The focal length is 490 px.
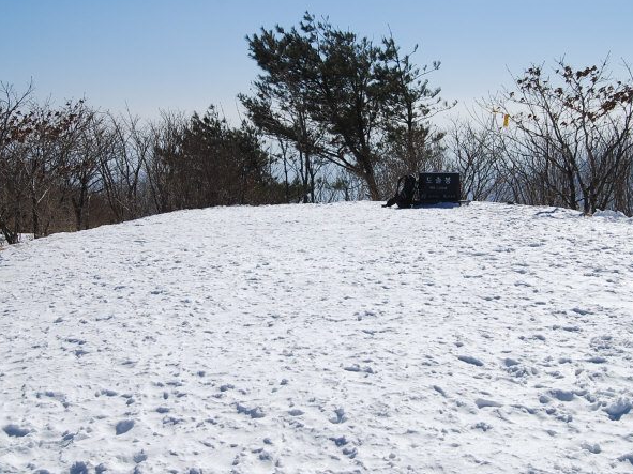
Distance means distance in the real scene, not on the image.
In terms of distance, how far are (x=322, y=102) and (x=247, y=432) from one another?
16998mm

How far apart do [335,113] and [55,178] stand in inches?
391

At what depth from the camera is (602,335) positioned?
13.0 feet

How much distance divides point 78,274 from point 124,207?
13537mm

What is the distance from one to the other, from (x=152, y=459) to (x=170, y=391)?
0.77m

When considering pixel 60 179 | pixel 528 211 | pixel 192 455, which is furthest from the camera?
pixel 60 179

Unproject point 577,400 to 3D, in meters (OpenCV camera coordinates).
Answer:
(1.66, 1.04, 3.12)

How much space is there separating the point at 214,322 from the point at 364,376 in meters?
1.78

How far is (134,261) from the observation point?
23.2ft

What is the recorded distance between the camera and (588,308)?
14.8 ft

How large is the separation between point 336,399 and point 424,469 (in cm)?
82

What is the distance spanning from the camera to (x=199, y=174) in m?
21.0

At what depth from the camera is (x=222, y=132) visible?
889 inches

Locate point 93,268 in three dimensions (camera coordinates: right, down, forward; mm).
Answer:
(-3064, 425, 6815)

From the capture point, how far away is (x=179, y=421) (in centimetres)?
304

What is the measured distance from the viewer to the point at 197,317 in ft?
16.0

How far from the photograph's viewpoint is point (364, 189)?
20.0m

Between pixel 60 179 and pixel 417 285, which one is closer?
pixel 417 285

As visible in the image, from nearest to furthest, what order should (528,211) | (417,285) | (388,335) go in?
(388,335) < (417,285) < (528,211)

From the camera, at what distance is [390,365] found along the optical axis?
144 inches

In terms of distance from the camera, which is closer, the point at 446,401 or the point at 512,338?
the point at 446,401

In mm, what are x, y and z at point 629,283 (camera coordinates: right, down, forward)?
(3239, 475, 5058)

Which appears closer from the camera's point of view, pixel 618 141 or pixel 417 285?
pixel 417 285
